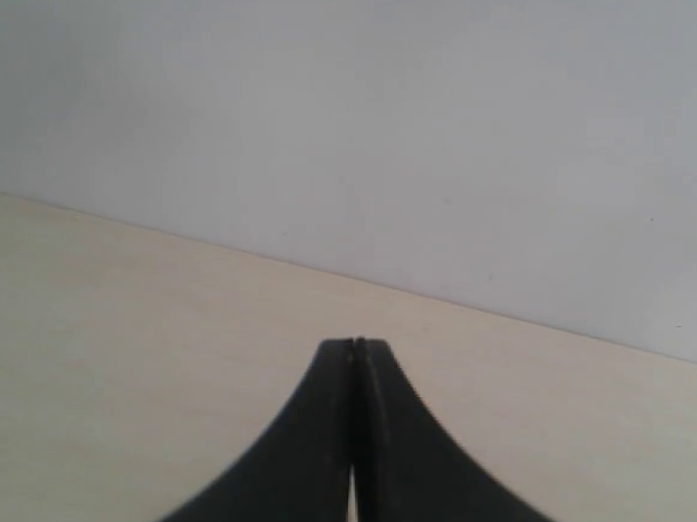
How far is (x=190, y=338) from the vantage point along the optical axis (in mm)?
517

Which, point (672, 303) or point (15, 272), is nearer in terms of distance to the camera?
point (15, 272)

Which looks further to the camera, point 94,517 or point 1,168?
point 1,168

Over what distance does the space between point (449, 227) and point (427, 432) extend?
0.592 m

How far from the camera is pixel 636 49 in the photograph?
0.560 m

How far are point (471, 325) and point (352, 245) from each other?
162 millimetres

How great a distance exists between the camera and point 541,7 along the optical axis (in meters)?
0.549

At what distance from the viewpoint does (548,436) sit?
0.523 meters

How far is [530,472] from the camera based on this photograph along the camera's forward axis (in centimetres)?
47.4

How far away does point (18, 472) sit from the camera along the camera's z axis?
0.354 metres

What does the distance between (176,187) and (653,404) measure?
1.827 ft

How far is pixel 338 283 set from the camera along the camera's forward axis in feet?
2.251

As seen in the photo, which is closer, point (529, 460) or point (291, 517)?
point (291, 517)

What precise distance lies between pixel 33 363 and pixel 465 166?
1.433 ft

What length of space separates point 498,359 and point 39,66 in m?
0.567

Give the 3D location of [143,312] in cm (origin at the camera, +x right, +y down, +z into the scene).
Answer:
(-18.3, 4.5, 53.6)

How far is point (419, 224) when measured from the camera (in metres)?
0.664

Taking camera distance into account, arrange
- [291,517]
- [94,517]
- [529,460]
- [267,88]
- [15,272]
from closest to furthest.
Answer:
[291,517] → [94,517] → [529,460] → [15,272] → [267,88]

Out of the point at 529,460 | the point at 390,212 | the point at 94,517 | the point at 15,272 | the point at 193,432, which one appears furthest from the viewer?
the point at 390,212

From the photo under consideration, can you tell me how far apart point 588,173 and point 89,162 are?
542 mm

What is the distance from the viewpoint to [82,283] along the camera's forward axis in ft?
1.816

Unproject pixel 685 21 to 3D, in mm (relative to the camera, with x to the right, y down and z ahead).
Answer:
(315, -224, 544)

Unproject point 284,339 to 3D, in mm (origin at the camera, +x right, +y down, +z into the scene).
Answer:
(-59, 72, 552)
